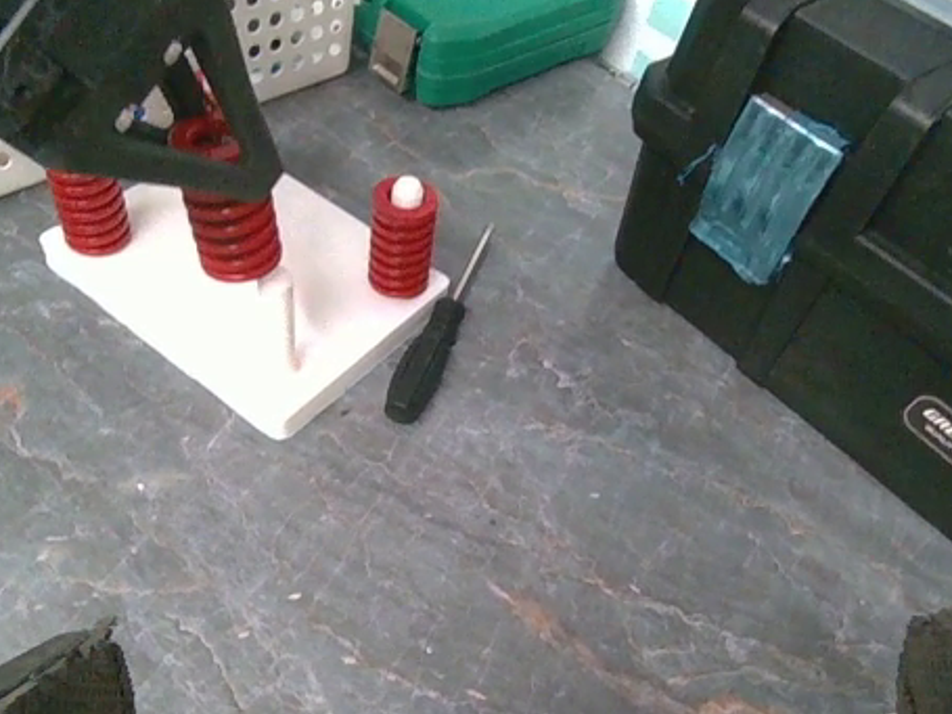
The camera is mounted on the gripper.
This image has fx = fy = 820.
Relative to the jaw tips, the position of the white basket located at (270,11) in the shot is higher.
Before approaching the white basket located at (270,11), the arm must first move 128 millimetres to the left and 55 millimetres up.
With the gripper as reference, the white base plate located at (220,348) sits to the left.
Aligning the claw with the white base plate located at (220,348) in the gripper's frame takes 121 millimetres to the left and 74 millimetres down.
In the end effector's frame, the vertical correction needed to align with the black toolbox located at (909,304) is 40 millimetres down.
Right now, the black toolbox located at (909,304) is 277 millimetres from the gripper tips.
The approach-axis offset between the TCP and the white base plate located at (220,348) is 252 millimetres.
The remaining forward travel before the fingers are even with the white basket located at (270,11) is 423 millimetres.
